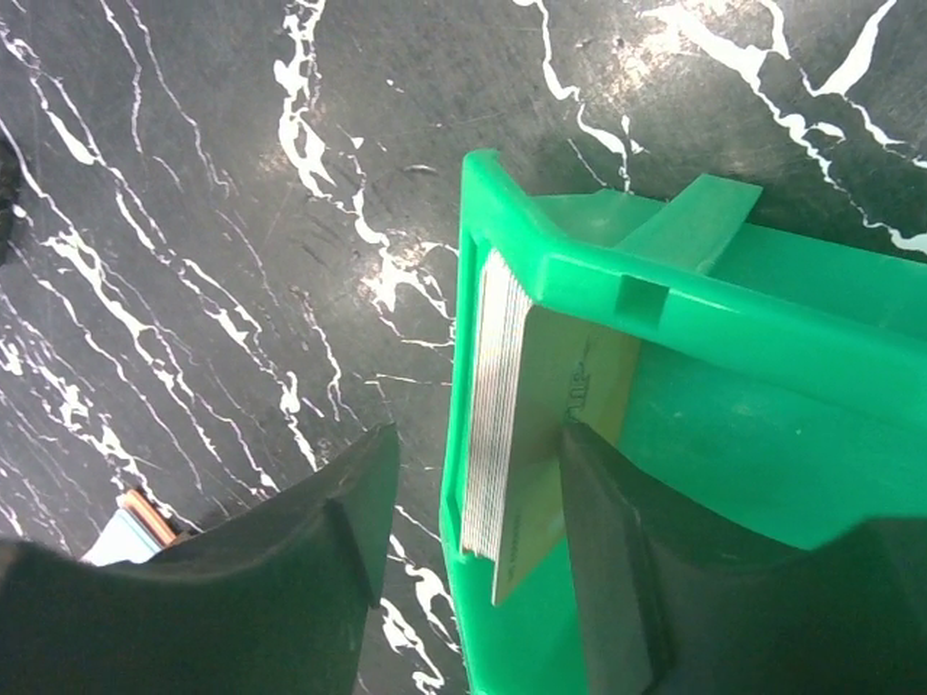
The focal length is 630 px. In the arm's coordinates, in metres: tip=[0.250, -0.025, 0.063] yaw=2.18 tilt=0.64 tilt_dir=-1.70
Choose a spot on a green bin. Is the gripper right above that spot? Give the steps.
Green bin: at (798, 349)
Spot straight below the gripper: (478, 434)
Offset right in the picture ≈ 0.063 m
Offset up in the picture ≈ 0.046 m
Picture right, in the arm's axes = (cos(yaw), sin(yaw)) = (cos(2.18), sin(2.18)) = (-0.572, 0.820)
Picture up, in the arm's axes = (-sin(yaw), cos(yaw)) = (-0.820, -0.572)
Move = offset right * picture right + offset up * picture up = 0.063 * (-0.572, 0.820) + 0.046 * (-0.820, -0.572) = (-0.074, 0.025) m
Goal = tip + move = (0.250, -0.025) + (-0.074, 0.025) = (0.176, 0.000) m
Length of the move = sqrt((-0.074)^2 + 0.025^2) = 0.078 m
Lined up (within 0.02 m)? 0.078 >= 0.02, so no
